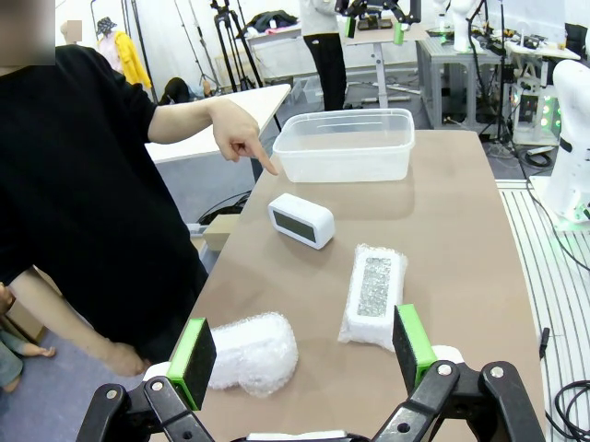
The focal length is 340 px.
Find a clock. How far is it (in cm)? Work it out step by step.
Position in the image: (300, 218)
Edge pixels: (269, 205), (334, 234)
Apparent span = sqrt((334 - 269)^2 + (234 - 205)^2) = 71 px
Real span: about 14.0 cm
Distance = focal length * real span / apparent span = 340 * 14.0 / 71 = 67.0 cm
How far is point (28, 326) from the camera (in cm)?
169.4
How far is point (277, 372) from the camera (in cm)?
42.0
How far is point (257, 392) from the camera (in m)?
0.424
